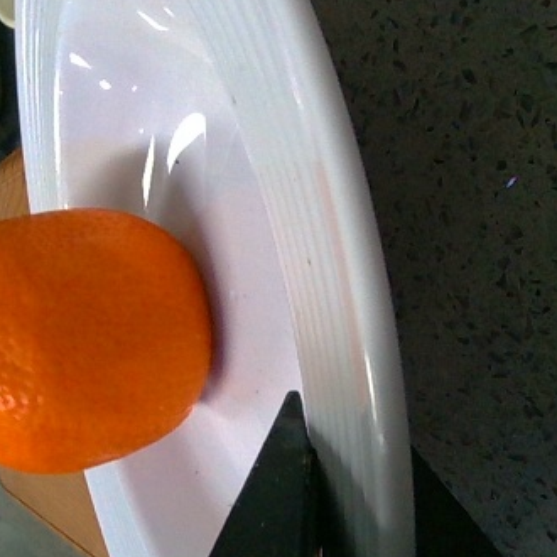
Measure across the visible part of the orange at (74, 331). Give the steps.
Physical span ~ 6.1 cm
Edges: (62, 211), (88, 468)
Apparent span = sqrt((88 - 62)**2 + (468 - 211)**2) = 258 px
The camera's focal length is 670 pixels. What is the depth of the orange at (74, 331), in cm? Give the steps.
Distance = focal length * physical span / apparent span = 670 * 6.1 / 258 = 15.8 cm
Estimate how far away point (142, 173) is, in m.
0.194
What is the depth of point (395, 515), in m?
0.064
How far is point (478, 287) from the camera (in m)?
0.132
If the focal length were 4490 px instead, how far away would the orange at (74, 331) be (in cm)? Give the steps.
Distance = focal length * physical span / apparent span = 4490 * 6.1 / 258 = 106.2 cm
